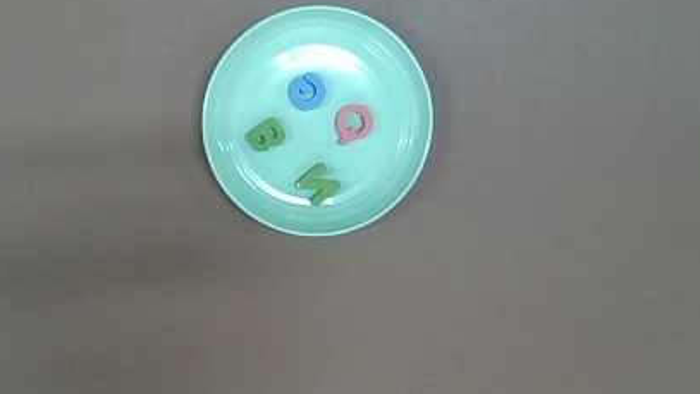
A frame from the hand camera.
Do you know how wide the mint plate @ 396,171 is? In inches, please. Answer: 7.8 inches, roughly.
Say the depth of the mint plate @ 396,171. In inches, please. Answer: The mint plate @ 396,171 sits about 23.2 inches away.
